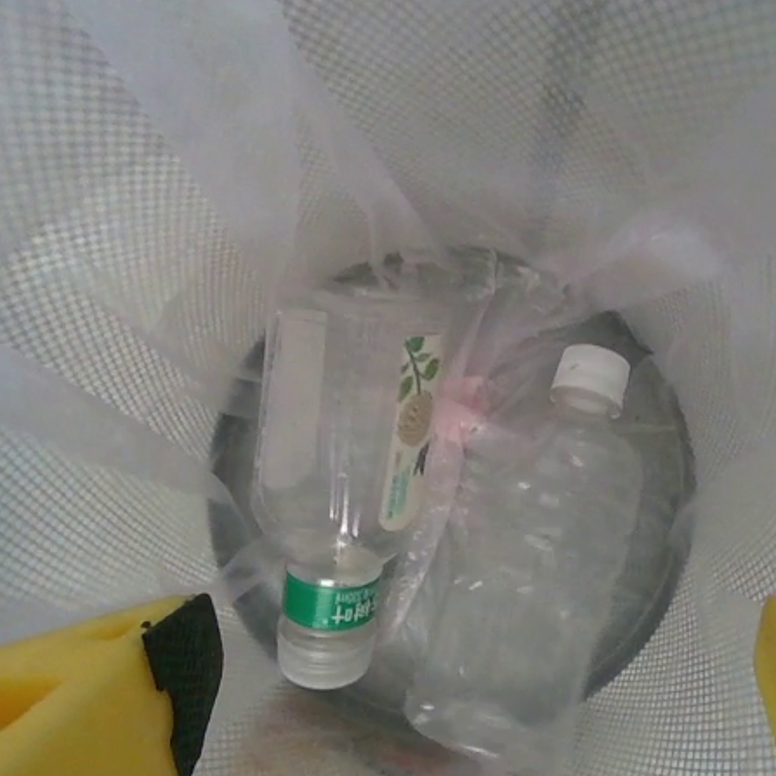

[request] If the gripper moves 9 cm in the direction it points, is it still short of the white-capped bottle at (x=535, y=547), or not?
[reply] Yes.
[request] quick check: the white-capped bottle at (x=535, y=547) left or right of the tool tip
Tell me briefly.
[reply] Right, that's it.
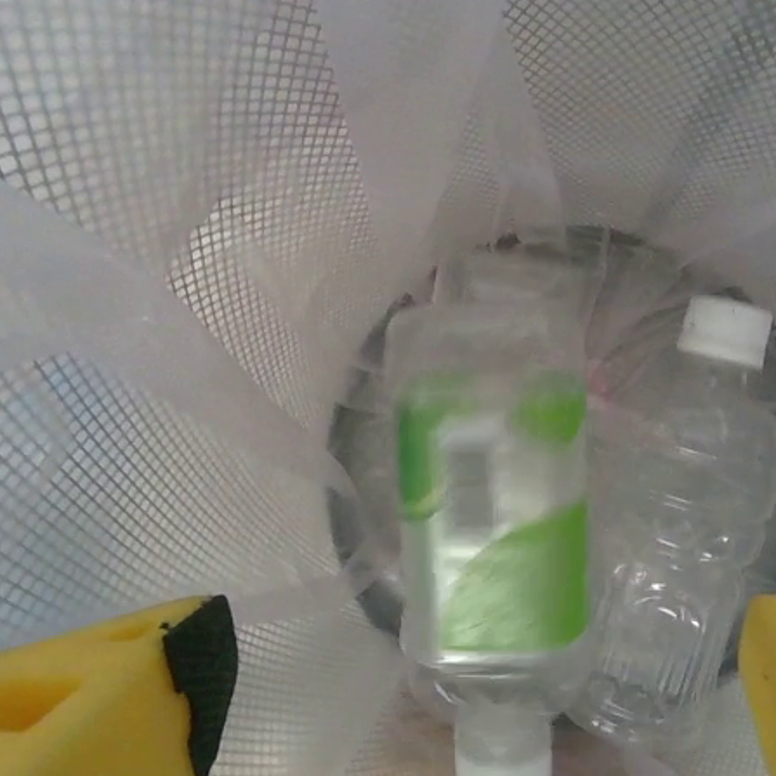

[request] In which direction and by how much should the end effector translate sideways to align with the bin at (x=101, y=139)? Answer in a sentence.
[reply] It's 6.1 cm to the left.
